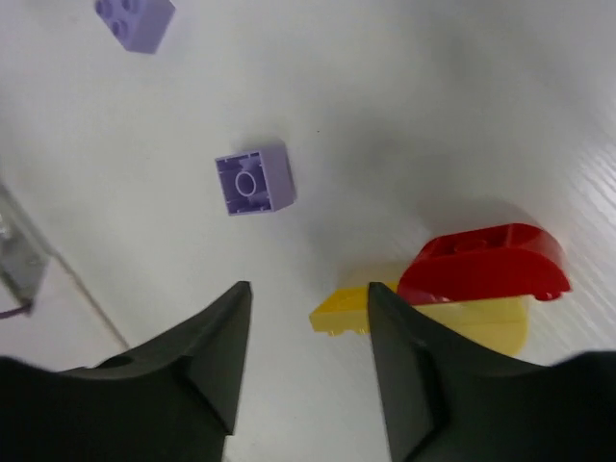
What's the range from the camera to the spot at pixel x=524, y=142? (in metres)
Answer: 0.146 m or so.
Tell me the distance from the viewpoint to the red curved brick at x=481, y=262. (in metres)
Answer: Around 0.138 m.
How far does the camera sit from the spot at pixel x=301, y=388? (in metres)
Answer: Estimated at 0.248 m.
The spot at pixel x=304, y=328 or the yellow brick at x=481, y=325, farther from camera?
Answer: That's the spot at pixel x=304, y=328.
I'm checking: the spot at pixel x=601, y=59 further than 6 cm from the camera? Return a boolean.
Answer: true
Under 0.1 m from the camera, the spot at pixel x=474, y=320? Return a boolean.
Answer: false
